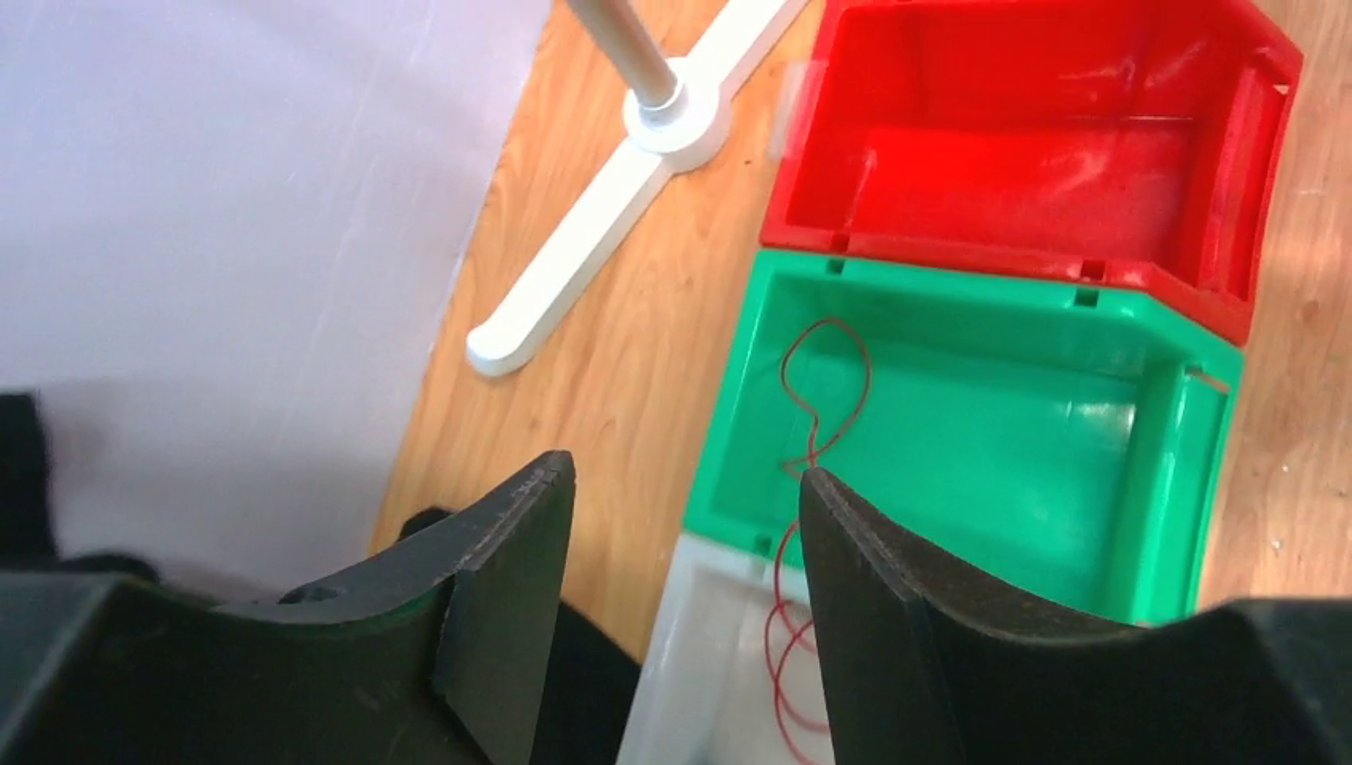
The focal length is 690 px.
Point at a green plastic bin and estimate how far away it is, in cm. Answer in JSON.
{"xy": [1035, 439], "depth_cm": 29.9}
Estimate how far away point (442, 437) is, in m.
0.436
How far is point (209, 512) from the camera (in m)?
0.350
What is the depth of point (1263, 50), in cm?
25.1
